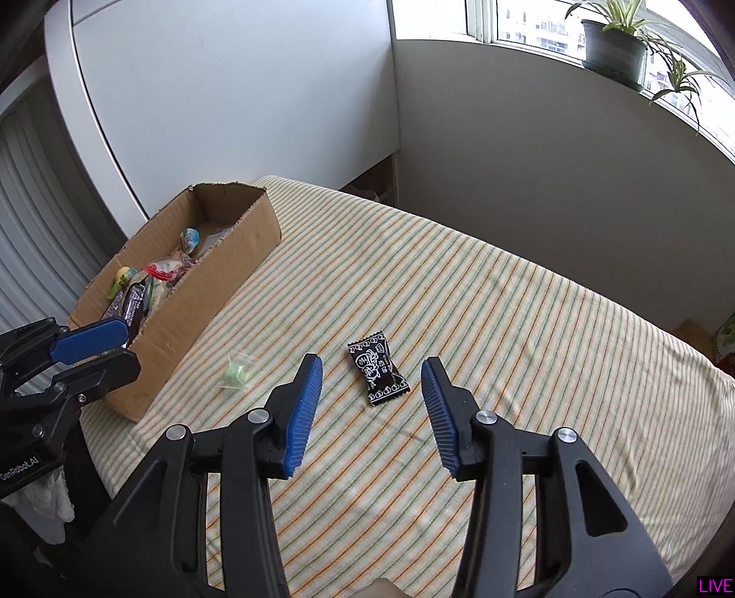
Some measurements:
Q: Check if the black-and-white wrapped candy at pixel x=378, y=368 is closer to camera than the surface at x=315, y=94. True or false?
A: true
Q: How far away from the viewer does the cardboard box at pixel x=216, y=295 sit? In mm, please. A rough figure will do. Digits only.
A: 235
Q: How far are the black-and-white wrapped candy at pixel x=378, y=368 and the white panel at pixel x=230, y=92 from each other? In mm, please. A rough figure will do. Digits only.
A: 417
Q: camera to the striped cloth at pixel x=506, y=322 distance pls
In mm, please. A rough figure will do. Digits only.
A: 207
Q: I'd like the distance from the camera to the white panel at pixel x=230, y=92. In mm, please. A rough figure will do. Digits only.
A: 303
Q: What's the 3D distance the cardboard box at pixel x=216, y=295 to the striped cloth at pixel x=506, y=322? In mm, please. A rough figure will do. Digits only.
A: 252
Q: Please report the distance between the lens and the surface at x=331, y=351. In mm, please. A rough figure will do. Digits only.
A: 211
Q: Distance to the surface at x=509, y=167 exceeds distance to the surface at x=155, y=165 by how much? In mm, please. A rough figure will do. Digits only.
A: 277
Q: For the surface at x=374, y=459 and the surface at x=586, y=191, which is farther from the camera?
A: surface at x=586, y=191
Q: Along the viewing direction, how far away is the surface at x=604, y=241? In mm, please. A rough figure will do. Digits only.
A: 486
